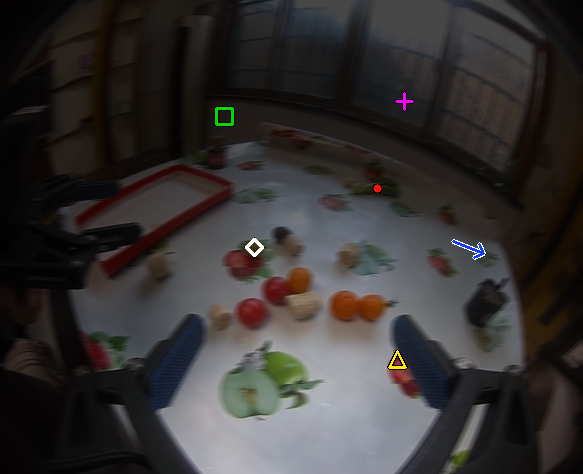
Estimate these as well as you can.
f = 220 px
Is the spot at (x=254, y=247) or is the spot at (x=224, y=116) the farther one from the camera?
The spot at (x=224, y=116)
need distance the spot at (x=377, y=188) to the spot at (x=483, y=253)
343 mm
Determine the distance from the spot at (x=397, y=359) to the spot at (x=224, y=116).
2231 mm
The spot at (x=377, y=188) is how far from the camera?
552 mm
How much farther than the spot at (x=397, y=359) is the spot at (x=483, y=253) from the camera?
213 mm
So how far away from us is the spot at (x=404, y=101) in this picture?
1140 mm
